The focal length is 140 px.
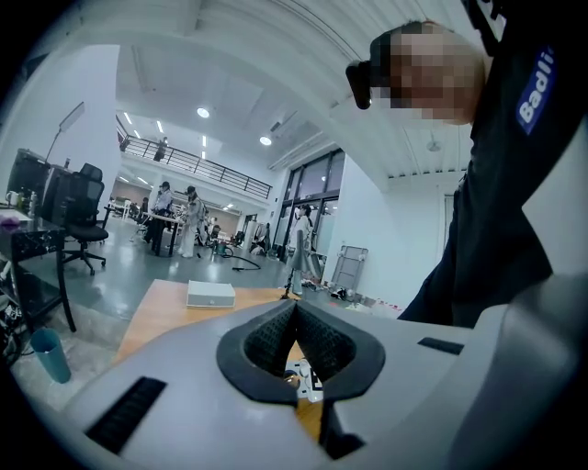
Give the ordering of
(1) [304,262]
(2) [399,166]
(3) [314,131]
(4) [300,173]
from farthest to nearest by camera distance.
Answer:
(4) [300,173] > (3) [314,131] > (2) [399,166] > (1) [304,262]

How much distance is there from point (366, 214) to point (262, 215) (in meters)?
4.835

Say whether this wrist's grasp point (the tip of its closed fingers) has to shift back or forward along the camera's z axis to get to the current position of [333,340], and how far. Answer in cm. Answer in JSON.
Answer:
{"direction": "back", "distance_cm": 4.7}

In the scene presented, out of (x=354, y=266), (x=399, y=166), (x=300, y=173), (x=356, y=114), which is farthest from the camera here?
(x=300, y=173)

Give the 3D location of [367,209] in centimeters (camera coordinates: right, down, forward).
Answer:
(169.7, -55.7, 299.0)

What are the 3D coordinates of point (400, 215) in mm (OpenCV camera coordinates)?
(2154, -374, 2409)

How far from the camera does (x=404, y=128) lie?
1.324 metres

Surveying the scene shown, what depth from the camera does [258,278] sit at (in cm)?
286.0

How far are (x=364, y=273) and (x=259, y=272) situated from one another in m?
2.460

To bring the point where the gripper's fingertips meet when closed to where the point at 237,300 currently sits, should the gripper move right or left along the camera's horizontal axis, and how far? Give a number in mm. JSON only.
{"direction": "left", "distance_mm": 359}

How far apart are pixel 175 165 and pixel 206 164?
4.161 feet

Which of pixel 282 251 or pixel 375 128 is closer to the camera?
pixel 375 128

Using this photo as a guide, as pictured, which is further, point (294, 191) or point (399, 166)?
point (294, 191)

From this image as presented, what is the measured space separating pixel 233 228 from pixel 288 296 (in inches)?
235.25

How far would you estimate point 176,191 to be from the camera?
434.7 centimetres

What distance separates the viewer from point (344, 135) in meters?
1.632

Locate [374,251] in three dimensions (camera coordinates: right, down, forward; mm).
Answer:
(1692, 371, 2676)

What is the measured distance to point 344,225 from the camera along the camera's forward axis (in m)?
3.352

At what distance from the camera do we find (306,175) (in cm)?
536.5

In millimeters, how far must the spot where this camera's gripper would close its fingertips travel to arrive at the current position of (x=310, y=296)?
2742

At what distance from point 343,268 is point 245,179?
17.734 ft

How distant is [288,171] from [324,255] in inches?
169.28

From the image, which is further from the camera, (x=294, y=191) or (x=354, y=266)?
(x=294, y=191)

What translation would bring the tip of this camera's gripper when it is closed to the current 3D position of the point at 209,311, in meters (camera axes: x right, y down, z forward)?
(-0.425, 0.335, 0.461)

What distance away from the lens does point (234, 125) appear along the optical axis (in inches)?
160.79

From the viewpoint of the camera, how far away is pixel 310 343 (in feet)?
0.258

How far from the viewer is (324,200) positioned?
14.296ft
